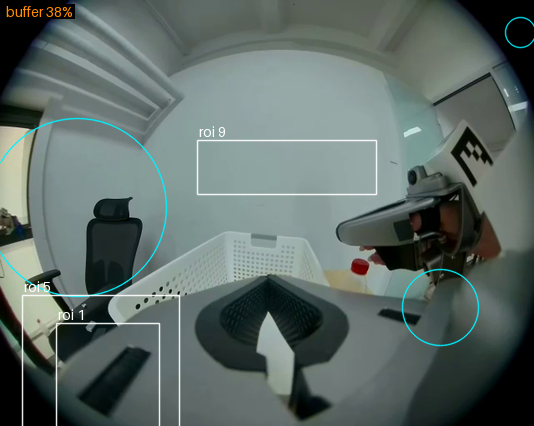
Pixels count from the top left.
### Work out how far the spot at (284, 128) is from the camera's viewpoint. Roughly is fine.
77 cm

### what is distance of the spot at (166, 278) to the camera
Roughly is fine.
16 cm

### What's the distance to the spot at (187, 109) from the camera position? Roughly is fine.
80 cm

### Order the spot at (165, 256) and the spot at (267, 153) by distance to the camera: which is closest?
the spot at (267, 153)

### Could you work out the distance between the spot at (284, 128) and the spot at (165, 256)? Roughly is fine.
147 cm

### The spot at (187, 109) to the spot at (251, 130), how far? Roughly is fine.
66 cm

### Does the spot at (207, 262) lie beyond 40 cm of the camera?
nope

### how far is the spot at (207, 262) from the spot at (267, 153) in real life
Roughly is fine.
75 cm

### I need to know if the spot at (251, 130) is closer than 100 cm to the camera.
yep

